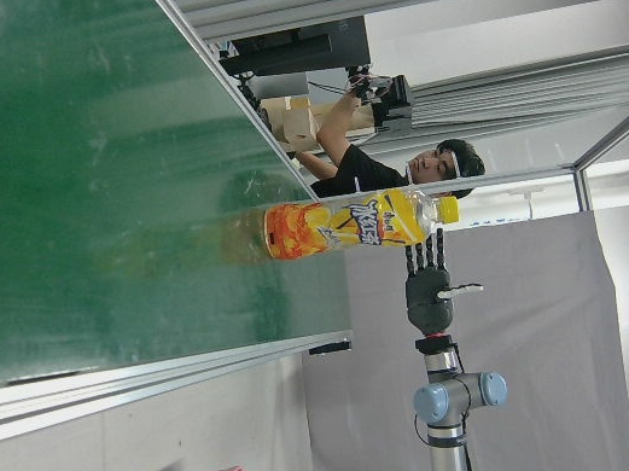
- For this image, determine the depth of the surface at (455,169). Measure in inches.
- 73.5 in
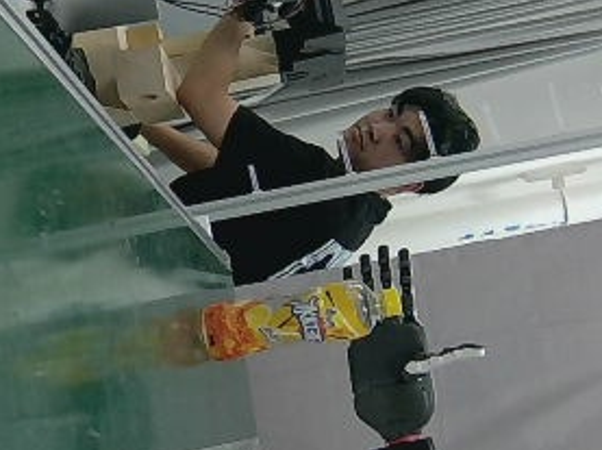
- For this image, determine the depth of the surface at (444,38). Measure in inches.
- 121.4 in
